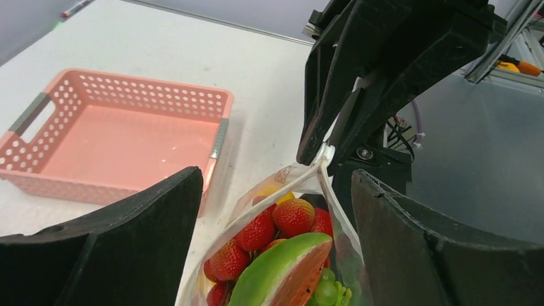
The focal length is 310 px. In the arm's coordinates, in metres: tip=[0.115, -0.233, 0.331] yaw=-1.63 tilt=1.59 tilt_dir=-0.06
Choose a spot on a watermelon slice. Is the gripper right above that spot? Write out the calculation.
Watermelon slice: at (278, 280)
Going straight down, the gripper lands at: (259, 253)
Gap right in the image ≈ 0.013 m
Gap up in the image ≈ -0.021 m
Image right, in the arm's axes = (cos(yaw), sin(yaw)) = (cos(-1.63), sin(-1.63)) = (-0.059, -0.998)
Image up, in the arm's axes = (-sin(yaw), cos(yaw)) = (0.998, -0.059)
Move = gap right · image right + gap up · image up = 0.013 · (-0.059, -0.998) + (-0.021) · (0.998, -0.059) = (-0.022, -0.012) m
New position = tip + move = (0.115, -0.233) + (-0.022, -0.012) = (0.093, -0.245) m
Length of the move = √((-0.022)² + (-0.012)²) = 0.025 m
Lined up (within 0.02 m)? 0.025 ≥ 0.02, so no
